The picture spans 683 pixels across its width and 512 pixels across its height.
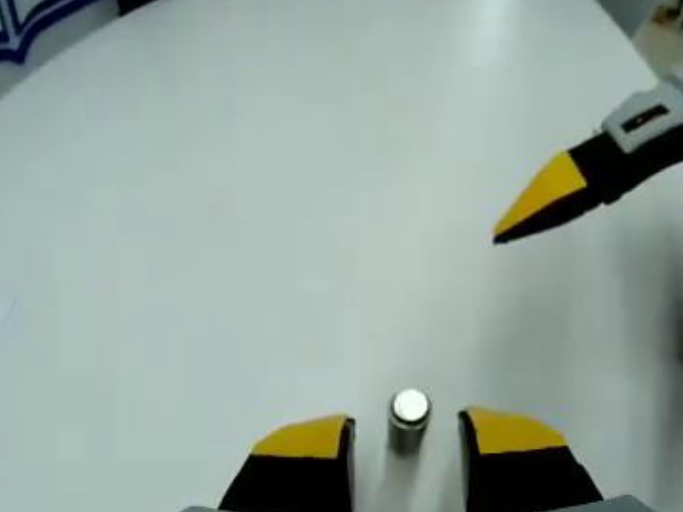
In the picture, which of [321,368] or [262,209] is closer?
[321,368]

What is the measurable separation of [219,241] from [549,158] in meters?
0.273

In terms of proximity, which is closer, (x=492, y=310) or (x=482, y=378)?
(x=482, y=378)

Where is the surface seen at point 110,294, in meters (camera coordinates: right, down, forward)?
(-0.158, 0.028, 0.242)

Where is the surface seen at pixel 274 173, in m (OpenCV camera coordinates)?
(-0.054, -0.064, 0.310)

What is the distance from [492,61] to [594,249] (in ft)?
1.031

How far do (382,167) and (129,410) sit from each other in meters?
0.244

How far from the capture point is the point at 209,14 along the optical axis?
2.190 ft

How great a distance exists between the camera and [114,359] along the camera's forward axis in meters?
0.212

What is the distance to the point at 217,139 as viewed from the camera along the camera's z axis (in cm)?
34.9

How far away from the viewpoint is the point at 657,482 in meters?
0.135

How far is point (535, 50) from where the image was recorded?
469 millimetres

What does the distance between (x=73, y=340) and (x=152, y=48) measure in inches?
21.57

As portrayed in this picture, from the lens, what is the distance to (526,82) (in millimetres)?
398

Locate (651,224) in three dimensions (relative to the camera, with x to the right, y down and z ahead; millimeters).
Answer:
(240, -21, 246)

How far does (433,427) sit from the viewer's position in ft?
0.585

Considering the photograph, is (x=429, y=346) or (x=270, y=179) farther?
(x=270, y=179)

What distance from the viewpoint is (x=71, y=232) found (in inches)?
11.20

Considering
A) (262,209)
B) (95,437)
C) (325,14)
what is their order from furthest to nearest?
(325,14) → (262,209) → (95,437)

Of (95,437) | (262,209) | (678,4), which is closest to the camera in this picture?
(95,437)

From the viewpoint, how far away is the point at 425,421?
13.5 cm

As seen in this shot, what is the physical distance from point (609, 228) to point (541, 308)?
10.0 cm

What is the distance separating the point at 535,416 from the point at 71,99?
0.664 metres
